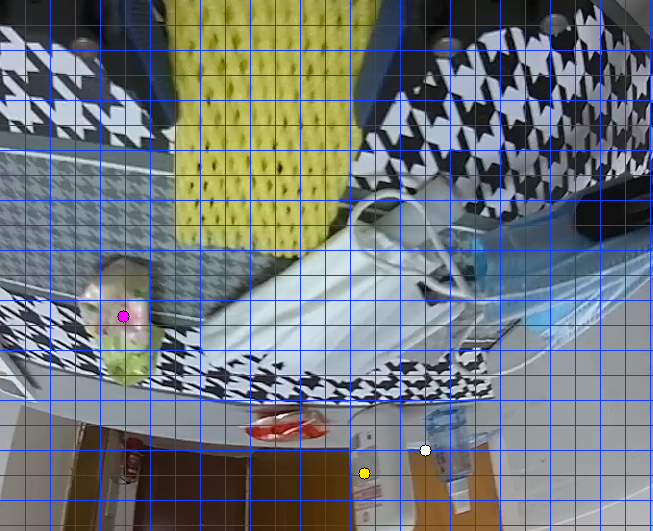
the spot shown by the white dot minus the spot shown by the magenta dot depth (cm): 128
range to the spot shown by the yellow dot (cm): 34
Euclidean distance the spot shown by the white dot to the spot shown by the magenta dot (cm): 157
